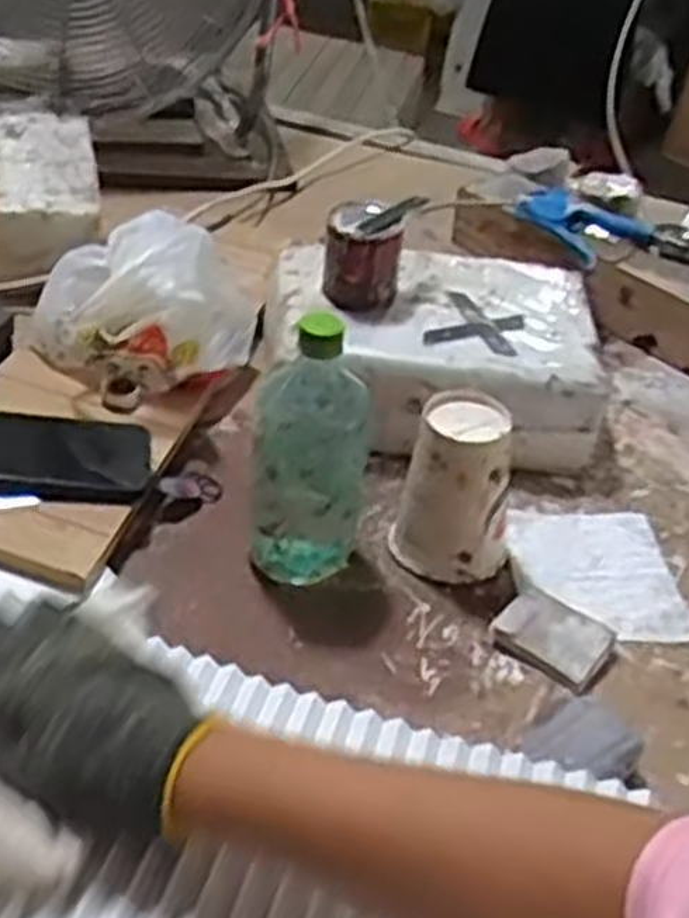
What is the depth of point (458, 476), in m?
0.768
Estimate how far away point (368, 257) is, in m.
0.914
